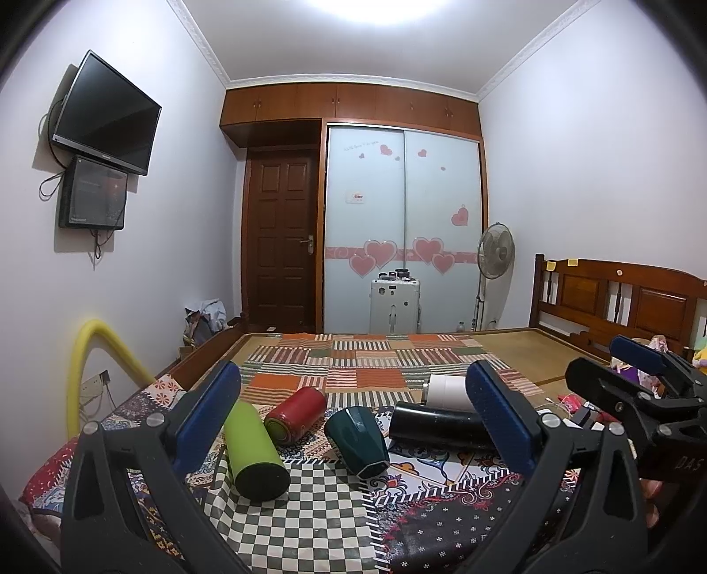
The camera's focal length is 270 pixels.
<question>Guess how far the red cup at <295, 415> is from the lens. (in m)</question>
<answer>0.36</answer>
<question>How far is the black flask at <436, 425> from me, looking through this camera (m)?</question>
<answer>0.33</answer>
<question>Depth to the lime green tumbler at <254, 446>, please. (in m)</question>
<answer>0.26</answer>
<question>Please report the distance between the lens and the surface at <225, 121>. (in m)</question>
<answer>2.04</answer>
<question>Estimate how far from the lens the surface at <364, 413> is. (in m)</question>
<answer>0.34</answer>
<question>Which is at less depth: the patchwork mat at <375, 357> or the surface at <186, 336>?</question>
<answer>patchwork mat at <375, 357></answer>
